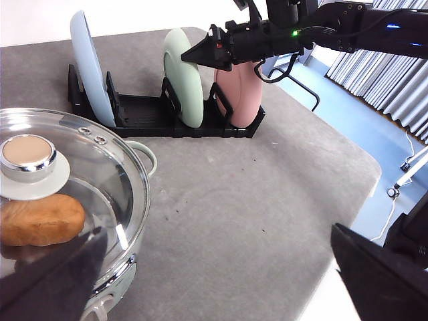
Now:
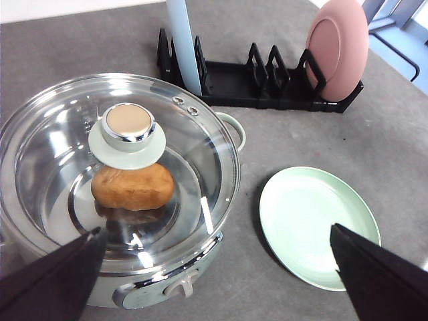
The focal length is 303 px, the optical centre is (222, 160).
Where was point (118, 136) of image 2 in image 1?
[16, 167]
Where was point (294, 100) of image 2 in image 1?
[207, 128]
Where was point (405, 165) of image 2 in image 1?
[307, 179]
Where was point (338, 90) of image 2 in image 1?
[244, 117]
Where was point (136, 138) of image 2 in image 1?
[36, 167]
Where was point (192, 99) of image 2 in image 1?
[100, 129]
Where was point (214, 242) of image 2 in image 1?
[127, 264]
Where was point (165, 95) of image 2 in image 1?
[70, 127]
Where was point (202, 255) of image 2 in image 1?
[114, 277]
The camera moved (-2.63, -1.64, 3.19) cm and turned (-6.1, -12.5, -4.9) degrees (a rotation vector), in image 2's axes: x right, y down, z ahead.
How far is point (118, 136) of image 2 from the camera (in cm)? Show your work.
Match in image 1: (16, 167)
Lens distortion: small
Corrected for the turn = (16, 167) rotated by (6.1, 12.5, 4.9) degrees = (102, 122)
Disparity in x = 102 - 118 = -16 px
Pixels from centre = 102 - 222 = -120 px
Depth = (focal length * move right - pixels from centre * move ahead) / disparity = (303 * (-2.63) - (-120) * 3.19) / (-16) = (-796.89 - (-382.8)) / (-16) = -414.09 / (-16) = 25.9 cm
